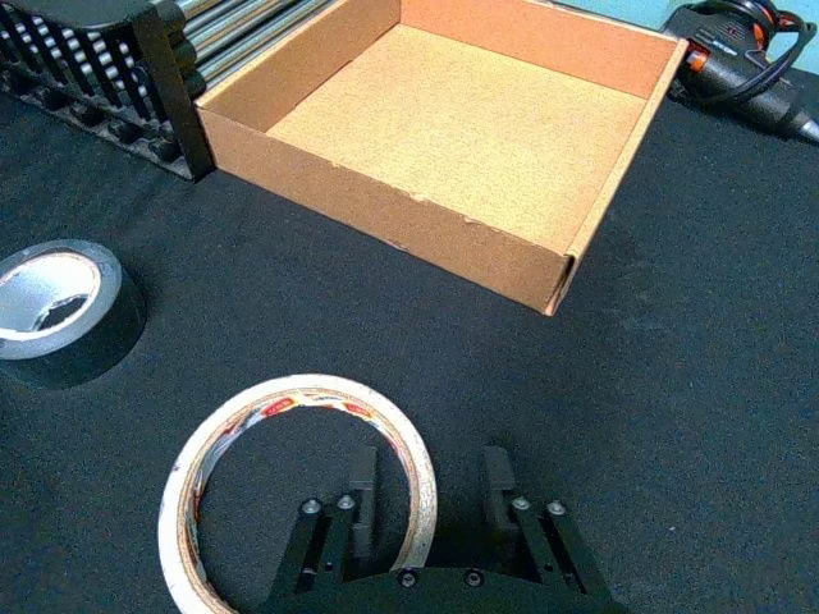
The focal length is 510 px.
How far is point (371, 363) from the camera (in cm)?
20.9
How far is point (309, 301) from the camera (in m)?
0.227
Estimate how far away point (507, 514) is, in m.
0.158
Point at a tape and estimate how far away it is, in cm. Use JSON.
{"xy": [53, 275], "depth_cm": 21.3}
